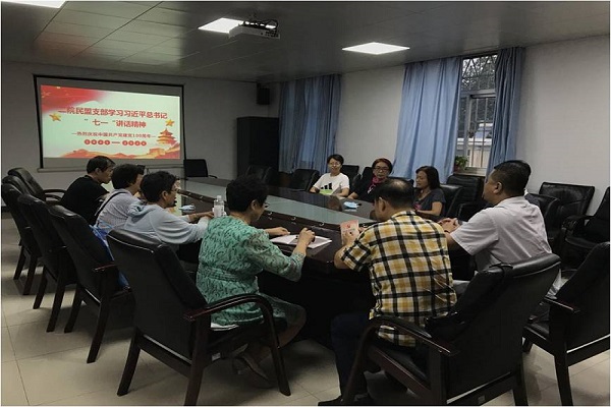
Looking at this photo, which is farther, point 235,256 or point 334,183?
point 334,183

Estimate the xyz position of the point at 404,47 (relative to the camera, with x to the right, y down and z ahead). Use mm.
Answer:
(1079, -1698, 5324)

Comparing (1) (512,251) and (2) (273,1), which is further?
(2) (273,1)

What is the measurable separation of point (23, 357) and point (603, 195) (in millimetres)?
4919

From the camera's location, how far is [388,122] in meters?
6.92

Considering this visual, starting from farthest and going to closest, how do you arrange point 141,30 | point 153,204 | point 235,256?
point 141,30 → point 153,204 → point 235,256

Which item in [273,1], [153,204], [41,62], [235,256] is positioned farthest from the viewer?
[41,62]

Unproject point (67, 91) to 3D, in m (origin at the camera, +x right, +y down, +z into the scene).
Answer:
(-3.62, -1.71, 7.47)

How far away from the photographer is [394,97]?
22.3 ft

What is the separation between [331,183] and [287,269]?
3391mm

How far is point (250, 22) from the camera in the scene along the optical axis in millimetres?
3980

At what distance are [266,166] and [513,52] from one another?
4.65 m

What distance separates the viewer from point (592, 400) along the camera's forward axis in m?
2.24

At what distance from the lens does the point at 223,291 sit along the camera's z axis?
2.08 m

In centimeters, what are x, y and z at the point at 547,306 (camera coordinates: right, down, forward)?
(114, 49, 232)

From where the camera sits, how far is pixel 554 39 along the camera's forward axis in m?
4.82

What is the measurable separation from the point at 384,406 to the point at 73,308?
6.26 feet

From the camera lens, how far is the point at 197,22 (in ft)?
14.1

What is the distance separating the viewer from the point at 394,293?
1.82 meters

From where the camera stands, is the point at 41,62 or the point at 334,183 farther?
the point at 41,62

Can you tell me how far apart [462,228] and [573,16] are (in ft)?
8.98

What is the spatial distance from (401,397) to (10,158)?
7.16 meters

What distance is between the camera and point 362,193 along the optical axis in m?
5.76
